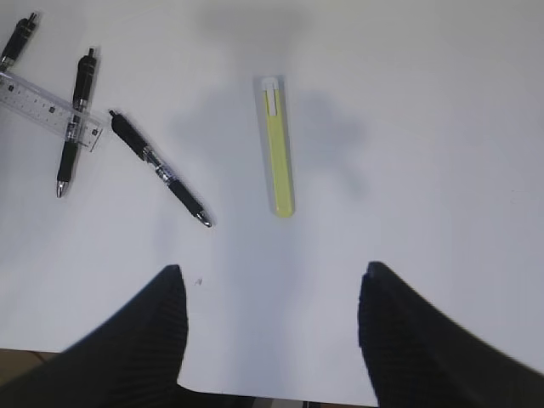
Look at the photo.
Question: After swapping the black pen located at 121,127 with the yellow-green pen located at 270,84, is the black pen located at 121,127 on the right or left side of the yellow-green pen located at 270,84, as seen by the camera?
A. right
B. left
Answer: A

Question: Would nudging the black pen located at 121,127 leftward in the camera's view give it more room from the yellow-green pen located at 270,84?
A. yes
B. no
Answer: A

